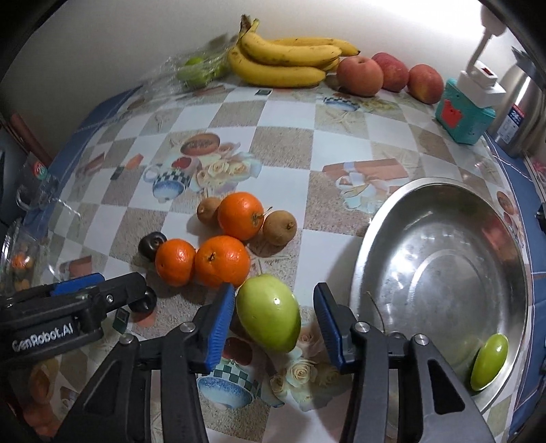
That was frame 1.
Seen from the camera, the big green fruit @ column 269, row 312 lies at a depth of 0.114 metres.
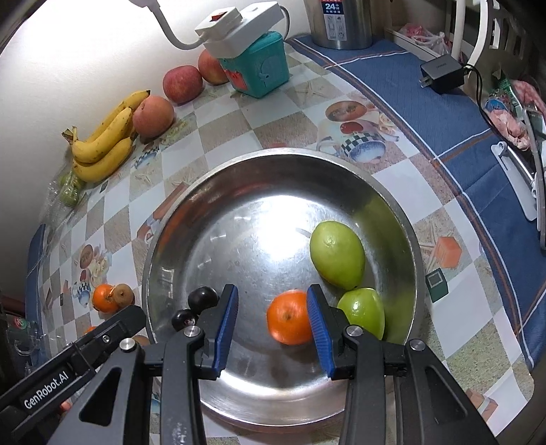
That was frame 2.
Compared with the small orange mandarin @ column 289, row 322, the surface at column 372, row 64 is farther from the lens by 0.130 metres.
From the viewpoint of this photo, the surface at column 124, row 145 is 0.296 metres away.
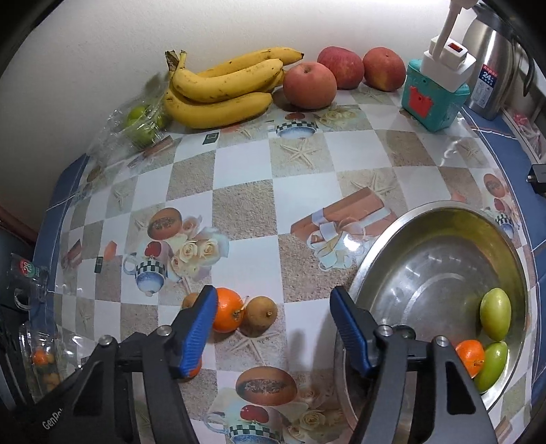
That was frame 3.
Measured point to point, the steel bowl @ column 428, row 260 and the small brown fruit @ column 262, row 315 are 0.158 metres apart.
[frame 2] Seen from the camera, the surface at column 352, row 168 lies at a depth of 0.164 metres.
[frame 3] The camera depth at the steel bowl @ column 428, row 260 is 0.156 metres.
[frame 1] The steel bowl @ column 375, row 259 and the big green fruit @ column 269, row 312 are 0.083 metres apart.
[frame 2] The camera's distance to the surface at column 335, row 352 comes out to 0.067 metres.
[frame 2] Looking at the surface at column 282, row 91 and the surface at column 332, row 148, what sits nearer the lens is the surface at column 332, row 148.
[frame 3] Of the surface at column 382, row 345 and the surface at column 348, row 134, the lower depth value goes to the surface at column 382, row 345.
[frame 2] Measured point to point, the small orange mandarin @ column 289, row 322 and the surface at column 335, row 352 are 0.070 metres apart.
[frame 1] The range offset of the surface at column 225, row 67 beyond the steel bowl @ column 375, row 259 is 0.150 metres.
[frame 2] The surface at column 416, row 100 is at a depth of 0.216 metres.
